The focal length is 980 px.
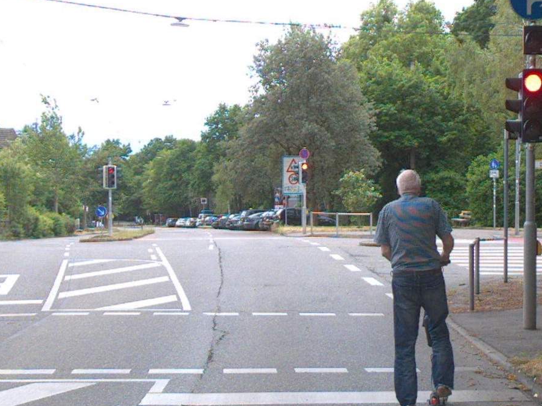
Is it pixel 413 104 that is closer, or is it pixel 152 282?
pixel 152 282

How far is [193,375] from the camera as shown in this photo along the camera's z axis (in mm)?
9106

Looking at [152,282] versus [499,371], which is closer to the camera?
[499,371]

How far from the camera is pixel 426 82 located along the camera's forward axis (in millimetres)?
61095

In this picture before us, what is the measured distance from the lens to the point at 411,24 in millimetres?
79187

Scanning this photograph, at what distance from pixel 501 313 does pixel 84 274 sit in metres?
10.0

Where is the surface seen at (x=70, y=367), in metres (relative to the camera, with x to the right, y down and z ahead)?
(-1.94, 1.53, 9.74)

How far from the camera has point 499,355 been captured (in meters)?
10.0

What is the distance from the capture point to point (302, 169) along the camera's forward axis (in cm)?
5322

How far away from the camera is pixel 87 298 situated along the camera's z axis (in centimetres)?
1643

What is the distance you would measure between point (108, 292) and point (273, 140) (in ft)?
119

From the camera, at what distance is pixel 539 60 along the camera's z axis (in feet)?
163

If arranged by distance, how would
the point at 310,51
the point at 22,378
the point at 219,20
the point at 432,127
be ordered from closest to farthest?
the point at 22,378 < the point at 219,20 < the point at 310,51 < the point at 432,127

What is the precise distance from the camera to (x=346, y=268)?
74.2 ft

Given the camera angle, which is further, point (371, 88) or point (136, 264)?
point (371, 88)

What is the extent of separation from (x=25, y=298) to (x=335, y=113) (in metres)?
36.8

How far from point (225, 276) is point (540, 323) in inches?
362

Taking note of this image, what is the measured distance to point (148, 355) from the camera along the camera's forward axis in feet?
34.2

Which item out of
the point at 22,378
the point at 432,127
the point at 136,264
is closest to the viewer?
the point at 22,378

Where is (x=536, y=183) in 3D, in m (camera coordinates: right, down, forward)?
(11.76, -0.84, 42.73)

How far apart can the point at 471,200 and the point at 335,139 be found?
7.91 meters

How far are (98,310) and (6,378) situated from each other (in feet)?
17.9

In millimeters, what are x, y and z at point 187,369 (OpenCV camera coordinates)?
(-815, 1557, 9743)
